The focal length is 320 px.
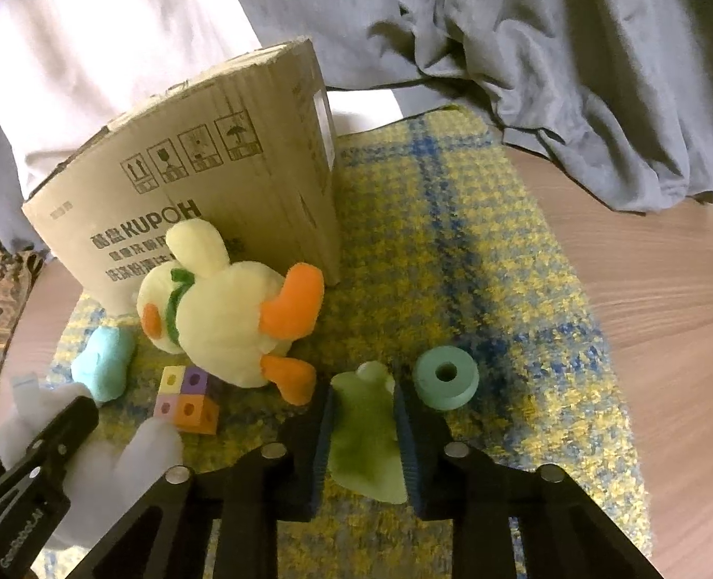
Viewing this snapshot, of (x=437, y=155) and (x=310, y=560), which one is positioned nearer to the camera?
(x=310, y=560)

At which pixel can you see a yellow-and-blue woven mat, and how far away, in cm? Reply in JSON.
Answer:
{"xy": [462, 263], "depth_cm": 21.4}

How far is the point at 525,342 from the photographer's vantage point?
0.547 feet

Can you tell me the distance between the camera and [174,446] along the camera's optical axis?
4.41 inches

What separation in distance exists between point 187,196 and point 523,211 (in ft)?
0.809

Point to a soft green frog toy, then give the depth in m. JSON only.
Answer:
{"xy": [364, 434], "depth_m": 0.106}

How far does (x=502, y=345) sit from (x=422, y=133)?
29.3 cm

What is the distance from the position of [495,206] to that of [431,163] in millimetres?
91

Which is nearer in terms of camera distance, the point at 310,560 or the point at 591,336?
the point at 310,560

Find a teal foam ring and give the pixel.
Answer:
[445,378]

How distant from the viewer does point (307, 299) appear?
0.465ft

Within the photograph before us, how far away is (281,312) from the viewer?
0.470ft

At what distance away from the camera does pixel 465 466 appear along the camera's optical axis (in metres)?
0.066

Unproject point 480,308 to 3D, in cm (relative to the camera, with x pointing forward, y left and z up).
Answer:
(18.8, -7.6, -1.1)

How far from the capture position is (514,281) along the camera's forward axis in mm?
196

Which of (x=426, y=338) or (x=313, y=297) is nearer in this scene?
(x=313, y=297)

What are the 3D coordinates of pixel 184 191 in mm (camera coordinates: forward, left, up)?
(149, 92, 54)

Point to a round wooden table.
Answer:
(669, 341)

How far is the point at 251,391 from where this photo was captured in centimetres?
18.0

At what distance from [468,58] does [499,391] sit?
347 mm

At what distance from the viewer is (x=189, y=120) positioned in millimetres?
118
